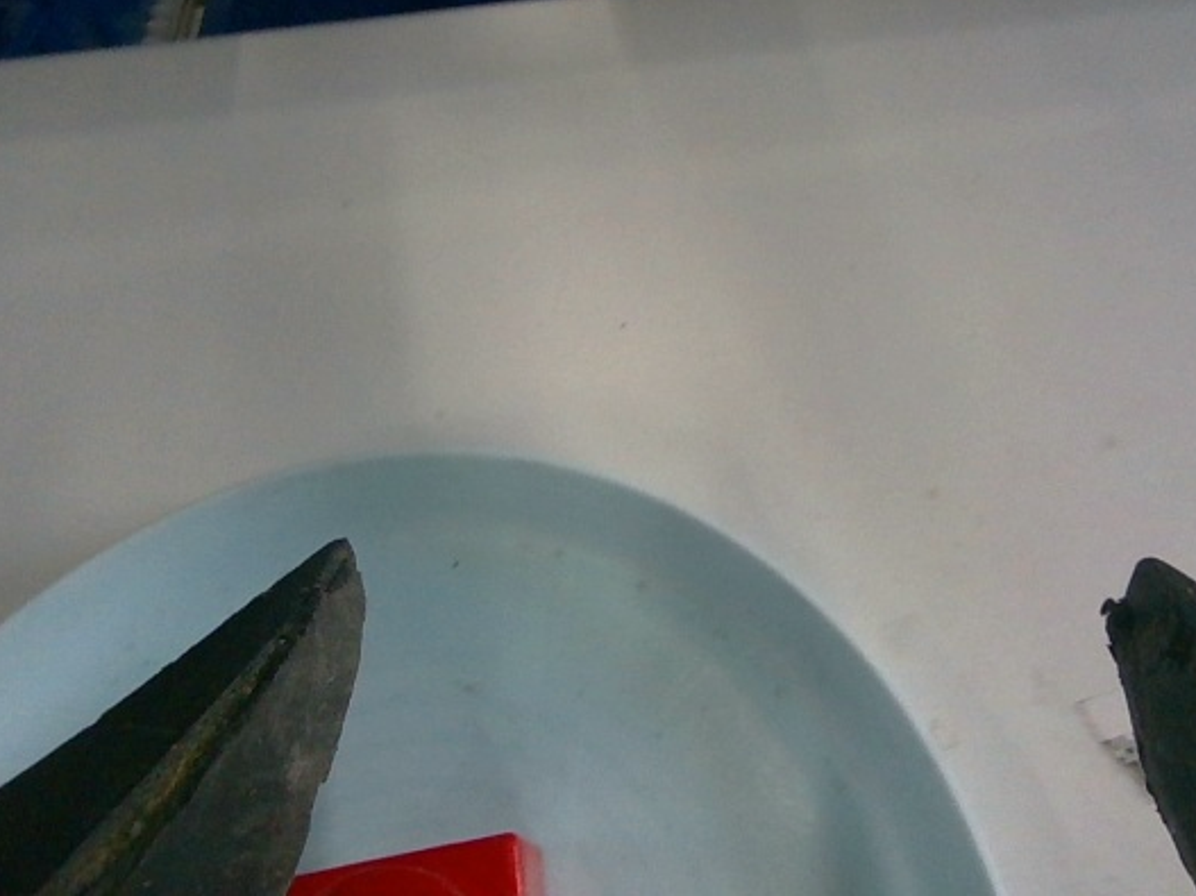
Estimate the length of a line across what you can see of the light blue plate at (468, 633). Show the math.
Actual size ~ 6.6 cm
Edges: (450, 840), (484, 458)
Apparent size = sqrt((484 - 450)**2 + (840 - 458)**2) = 384 px
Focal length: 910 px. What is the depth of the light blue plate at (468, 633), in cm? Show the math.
Distance = focal length * actual size / apparent size = 910 * 6.6 / 384 = 15.6 cm
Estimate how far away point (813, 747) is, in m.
0.155
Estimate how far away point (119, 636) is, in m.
0.162
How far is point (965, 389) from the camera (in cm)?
20.5
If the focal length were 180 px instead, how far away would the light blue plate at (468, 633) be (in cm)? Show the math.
Distance = focal length * actual size / apparent size = 180 * 6.6 / 384 = 3.1 cm
